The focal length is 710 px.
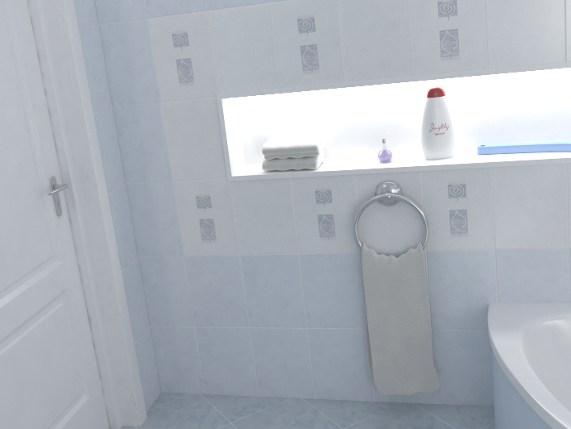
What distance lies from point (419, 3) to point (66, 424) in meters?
2.04

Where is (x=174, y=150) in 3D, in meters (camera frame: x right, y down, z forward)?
(-0.46, -0.26, 2.92)

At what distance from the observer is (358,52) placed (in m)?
2.64

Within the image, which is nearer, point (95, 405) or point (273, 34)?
point (273, 34)

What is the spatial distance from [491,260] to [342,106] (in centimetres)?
83

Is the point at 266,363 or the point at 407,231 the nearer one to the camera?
the point at 407,231

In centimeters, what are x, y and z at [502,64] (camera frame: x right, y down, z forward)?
(76, -53, 254)

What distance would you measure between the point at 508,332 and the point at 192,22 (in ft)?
5.38

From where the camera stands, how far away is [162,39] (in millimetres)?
2788

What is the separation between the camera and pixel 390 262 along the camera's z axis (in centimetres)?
280

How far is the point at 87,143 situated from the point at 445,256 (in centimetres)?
145

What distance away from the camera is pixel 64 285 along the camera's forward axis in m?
2.73

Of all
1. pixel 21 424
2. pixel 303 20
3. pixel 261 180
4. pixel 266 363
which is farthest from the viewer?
pixel 266 363

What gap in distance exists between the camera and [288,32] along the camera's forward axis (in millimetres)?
2672

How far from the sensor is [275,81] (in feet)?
8.99

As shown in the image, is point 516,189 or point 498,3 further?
point 516,189

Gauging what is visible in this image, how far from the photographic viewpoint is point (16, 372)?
2425 mm

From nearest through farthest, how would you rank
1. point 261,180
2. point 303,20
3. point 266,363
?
point 303,20, point 261,180, point 266,363

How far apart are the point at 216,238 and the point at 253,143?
17.1 inches

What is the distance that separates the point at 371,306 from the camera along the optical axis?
2856mm

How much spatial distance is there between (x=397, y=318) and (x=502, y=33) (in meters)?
1.13

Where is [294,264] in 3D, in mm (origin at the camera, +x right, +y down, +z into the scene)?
(35, 207, 2956)

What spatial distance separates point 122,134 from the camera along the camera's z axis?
2.95 meters
